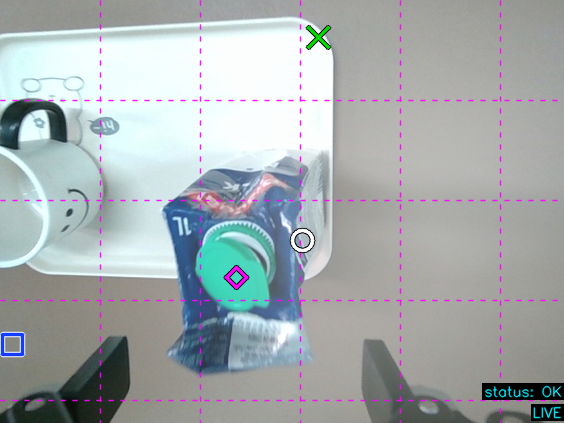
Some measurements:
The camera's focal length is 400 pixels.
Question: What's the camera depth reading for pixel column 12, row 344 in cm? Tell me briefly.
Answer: Depth: 43.1 cm.

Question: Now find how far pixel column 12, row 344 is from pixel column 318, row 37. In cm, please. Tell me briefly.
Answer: Just about 44.7 cm.

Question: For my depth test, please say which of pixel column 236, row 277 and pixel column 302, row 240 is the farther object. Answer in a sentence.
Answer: That's pixel column 302, row 240.

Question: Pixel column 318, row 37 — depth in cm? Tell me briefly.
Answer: Looks like 30.8 cm.

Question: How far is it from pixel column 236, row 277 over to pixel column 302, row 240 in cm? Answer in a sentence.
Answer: That's roughly 4.2 cm.

